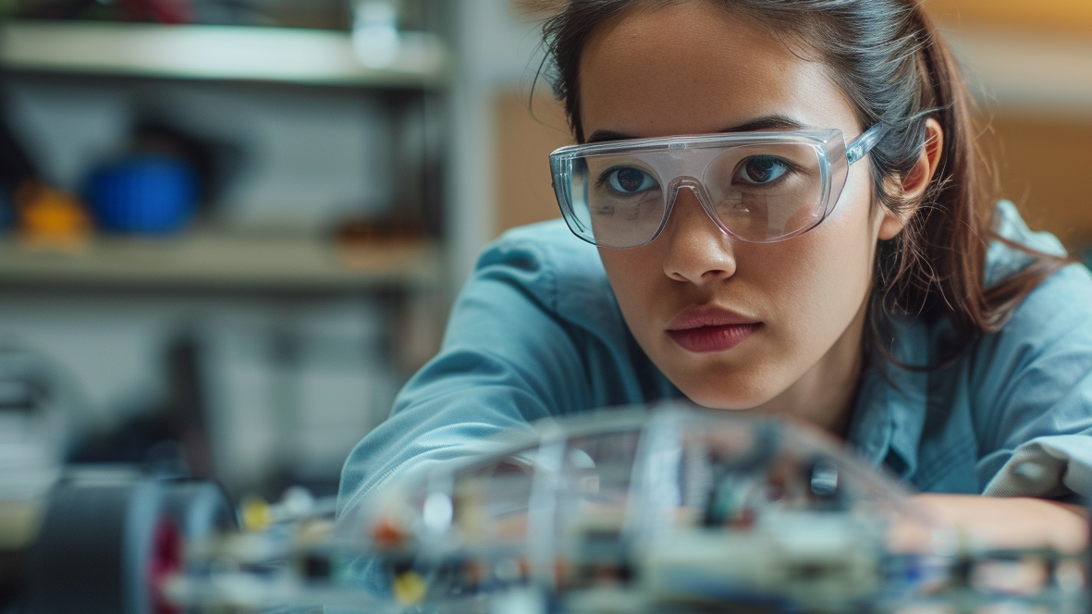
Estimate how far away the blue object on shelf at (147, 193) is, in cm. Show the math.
Edge pixels: (83, 193), (196, 193)
Physical size ≈ 22.1 cm
Size in the image = 196 − 83 = 113 px
Focal length ≈ 1150 px
Depth = focal length × physical size ÷ size in the image = 1150 × 22.1 ÷ 113 = 224.9 cm
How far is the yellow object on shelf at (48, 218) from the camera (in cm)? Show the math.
Edge pixels: (17, 218), (90, 218)
Physical size ≈ 14.1 cm
Size in the image = 90 − 17 = 73 px
Depth = focal length × physical size ÷ size in the image = 1150 × 14.1 ÷ 73 = 222.1 cm
